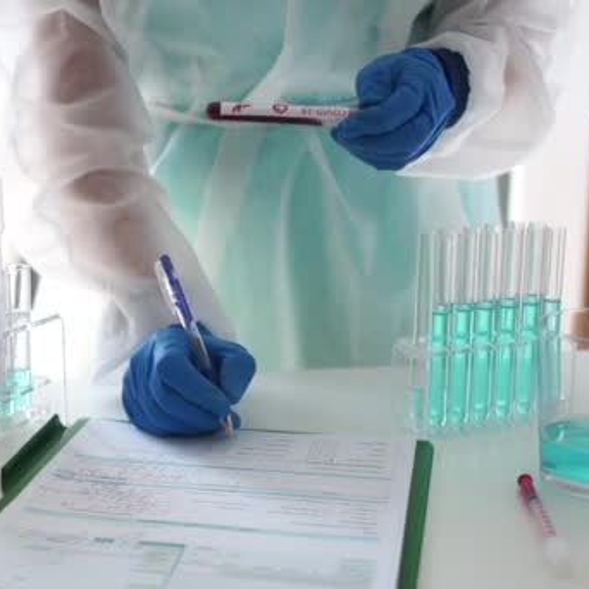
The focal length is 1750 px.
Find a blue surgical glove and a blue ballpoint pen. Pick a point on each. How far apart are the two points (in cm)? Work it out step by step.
Blue surgical glove: pixel (403, 105), depth ≈ 129.4 cm
Blue ballpoint pen: pixel (186, 321), depth ≈ 121.1 cm
Gap across the image ≈ 22.6 cm
Depth gap = 129.4 − 121.1 = 8.3 cm
Distance = √(gap across the image² + depth gap²) = √(22.6² + 8.3²) = 24.1 cm
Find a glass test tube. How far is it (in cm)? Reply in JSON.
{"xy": [483, 324], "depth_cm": 117.8}
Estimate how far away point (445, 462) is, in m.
1.149
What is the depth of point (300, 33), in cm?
140.7
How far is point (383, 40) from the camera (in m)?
1.451
